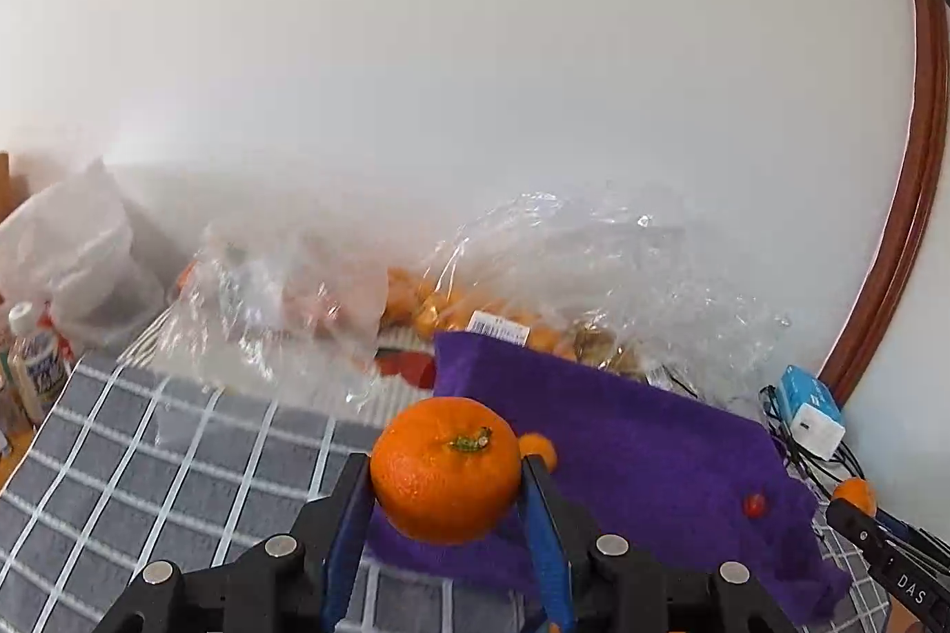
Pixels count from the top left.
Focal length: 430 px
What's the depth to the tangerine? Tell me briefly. Looks like 4 inches.
